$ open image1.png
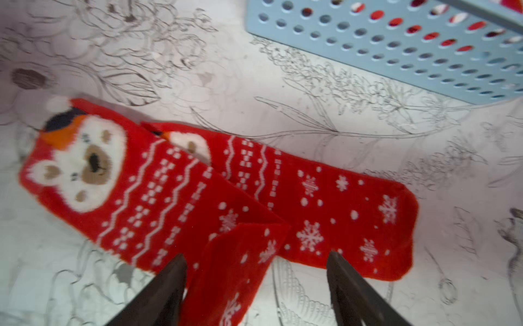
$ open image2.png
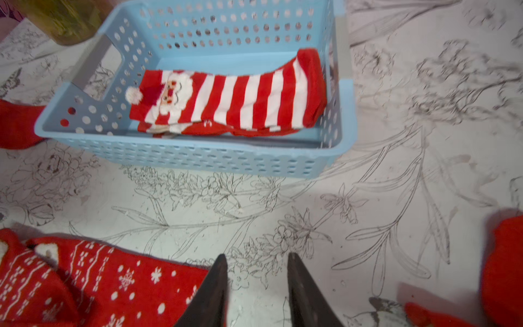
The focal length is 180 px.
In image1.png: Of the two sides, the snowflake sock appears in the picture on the left.
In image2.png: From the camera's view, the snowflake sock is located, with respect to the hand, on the left.
